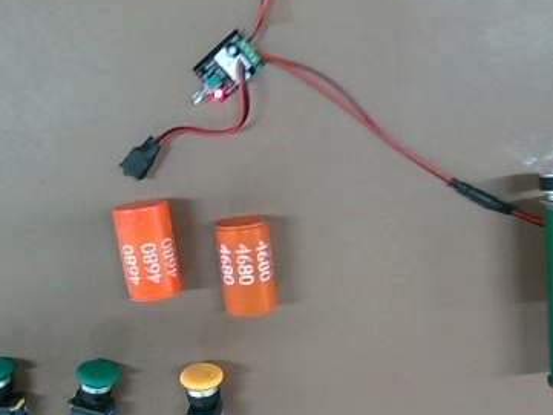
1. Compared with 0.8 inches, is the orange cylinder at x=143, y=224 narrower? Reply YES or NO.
NO
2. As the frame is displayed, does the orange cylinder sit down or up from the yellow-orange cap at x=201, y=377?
up
